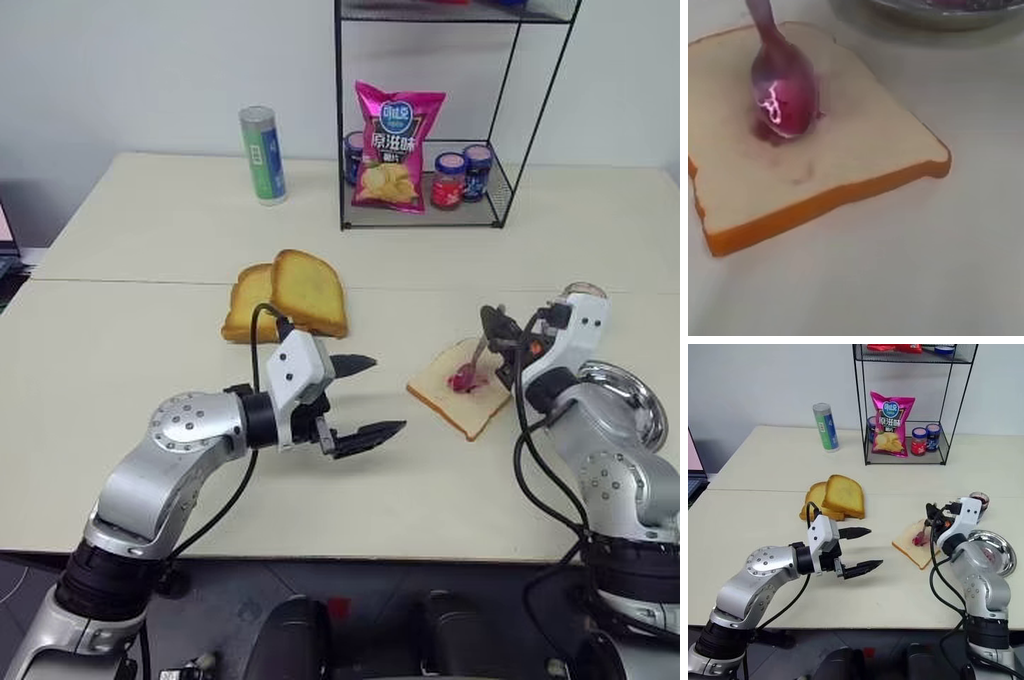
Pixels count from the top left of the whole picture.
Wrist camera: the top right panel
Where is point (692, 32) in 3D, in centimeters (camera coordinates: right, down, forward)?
(-9.8, -8.1, 32.4)

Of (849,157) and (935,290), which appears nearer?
(935,290)

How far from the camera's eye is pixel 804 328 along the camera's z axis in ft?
0.63

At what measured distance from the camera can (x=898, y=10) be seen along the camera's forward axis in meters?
0.31

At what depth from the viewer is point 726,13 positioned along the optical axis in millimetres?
341

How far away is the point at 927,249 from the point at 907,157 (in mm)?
43

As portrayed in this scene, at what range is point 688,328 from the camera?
7.48 inches

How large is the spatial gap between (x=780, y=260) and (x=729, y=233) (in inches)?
0.85

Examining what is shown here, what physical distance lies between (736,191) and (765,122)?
0.04 meters

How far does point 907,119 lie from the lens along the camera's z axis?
26.2 centimetres

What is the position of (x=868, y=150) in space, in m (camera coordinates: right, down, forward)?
(0.005, -0.008, 0.242)

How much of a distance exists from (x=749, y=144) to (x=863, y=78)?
0.07 metres

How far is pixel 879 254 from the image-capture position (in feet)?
0.70

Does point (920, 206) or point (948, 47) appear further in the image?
point (948, 47)

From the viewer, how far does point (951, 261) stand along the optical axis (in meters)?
0.21

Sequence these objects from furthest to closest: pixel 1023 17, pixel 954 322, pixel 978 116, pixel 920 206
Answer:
pixel 1023 17 → pixel 978 116 → pixel 920 206 → pixel 954 322

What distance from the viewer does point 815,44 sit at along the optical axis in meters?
0.31
